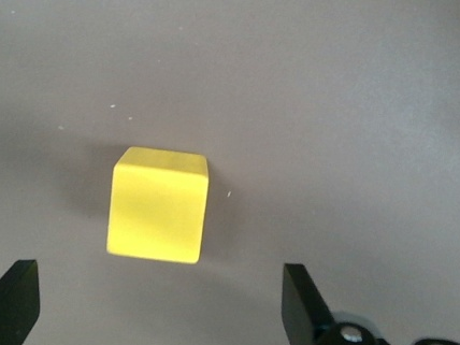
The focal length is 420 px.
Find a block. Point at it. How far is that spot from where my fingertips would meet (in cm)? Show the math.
Where the fingertips would meet: pixel (164, 273), depth ~ 16.4 cm
Block: pixel (157, 203), depth ~ 21.3 cm
Forward = object depth - fingertip depth = 21.3 - 16.4 = 4.9 cm
Right of the fingertips ~ -0.7 cm
Down from the fingertips ~ -1.8 cm
Straight-line distance = sqrt(forward**2 + right**2 + down**2) = sqrt(4.9**2 + (-0.7)**2 + (-1.8)**2) = 5.3 cm
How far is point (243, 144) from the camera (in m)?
0.257
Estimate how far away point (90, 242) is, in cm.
26.7
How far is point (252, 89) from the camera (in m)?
0.253
